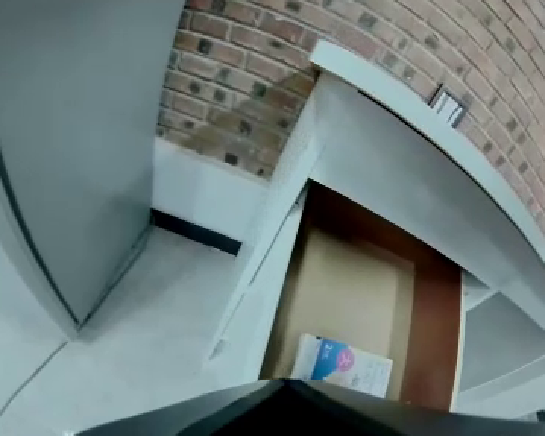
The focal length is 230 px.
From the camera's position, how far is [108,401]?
1.335 ft

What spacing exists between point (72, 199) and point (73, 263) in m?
0.16

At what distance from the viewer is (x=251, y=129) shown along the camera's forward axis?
2.406 feet

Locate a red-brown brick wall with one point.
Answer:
(475, 17)

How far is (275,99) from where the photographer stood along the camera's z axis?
67.0 centimetres

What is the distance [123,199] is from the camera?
63.3 centimetres

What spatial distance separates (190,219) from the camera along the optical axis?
3.015ft

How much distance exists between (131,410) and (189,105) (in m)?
0.90

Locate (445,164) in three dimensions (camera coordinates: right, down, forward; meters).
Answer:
(0.143, -0.051, 0.167)

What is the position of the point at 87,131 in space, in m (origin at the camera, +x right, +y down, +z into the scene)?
(-0.352, -0.182, 0.378)

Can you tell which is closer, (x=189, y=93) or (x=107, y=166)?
(x=107, y=166)

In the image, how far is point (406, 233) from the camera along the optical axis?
0.36 m

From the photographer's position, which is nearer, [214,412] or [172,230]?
[214,412]

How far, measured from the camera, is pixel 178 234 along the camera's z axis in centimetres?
94.5

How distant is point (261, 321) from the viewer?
182 millimetres

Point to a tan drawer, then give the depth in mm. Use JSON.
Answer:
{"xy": [362, 290], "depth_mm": 337}

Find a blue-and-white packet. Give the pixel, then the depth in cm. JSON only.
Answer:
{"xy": [340, 365], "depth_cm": 25.7}

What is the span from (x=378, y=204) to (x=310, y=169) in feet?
0.24

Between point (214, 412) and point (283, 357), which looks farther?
point (283, 357)

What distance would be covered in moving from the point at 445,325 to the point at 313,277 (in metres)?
0.22
